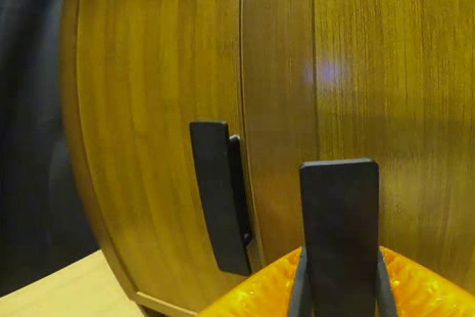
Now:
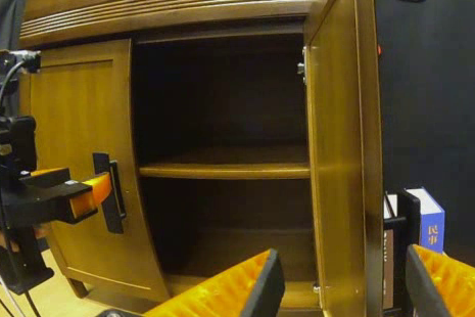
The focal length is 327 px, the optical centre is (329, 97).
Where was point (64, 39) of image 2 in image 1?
out of view
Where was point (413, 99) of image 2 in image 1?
out of view
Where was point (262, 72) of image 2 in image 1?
hidden
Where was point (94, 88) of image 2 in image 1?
out of view
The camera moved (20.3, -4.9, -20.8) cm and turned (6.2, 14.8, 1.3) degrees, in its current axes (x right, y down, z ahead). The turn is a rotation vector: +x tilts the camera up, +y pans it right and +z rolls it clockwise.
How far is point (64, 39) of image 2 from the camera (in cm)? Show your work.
In image 1: out of view, so can't triangulate
Depth by eye ≈ 40.6 cm
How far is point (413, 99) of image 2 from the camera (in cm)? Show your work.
In image 1: out of view, so can't triangulate
Depth by eye ≈ 91.9 cm
